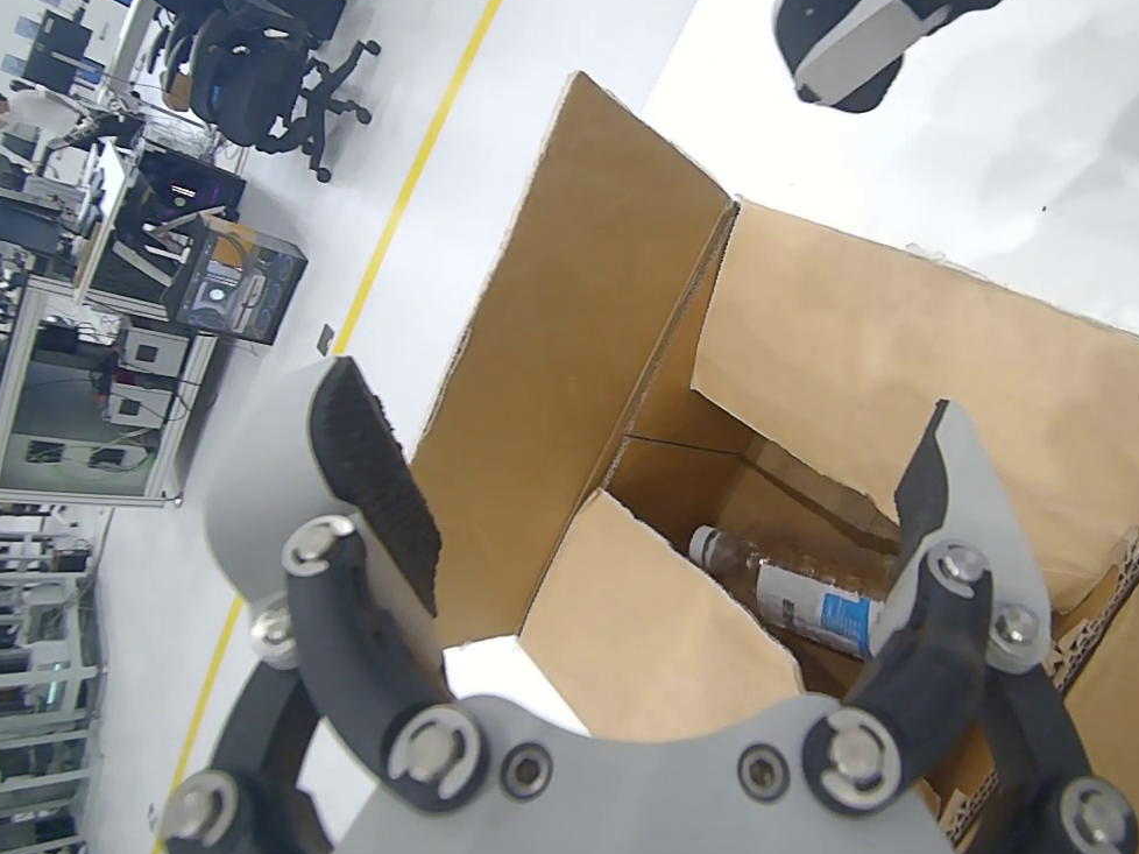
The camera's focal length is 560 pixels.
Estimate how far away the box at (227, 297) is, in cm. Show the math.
Actual size ≈ 51.2 cm
Edge pixels: (214, 334), (252, 230)
Size in the image = sqrt((252 - 214)^2 + (334 - 230)^2) = 111 px
Depth = focal length * actual size / size in the image = 560 * 51.2 / 111 = 258.3 cm
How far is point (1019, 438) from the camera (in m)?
0.233
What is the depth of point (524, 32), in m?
1.877
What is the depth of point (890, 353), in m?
0.267
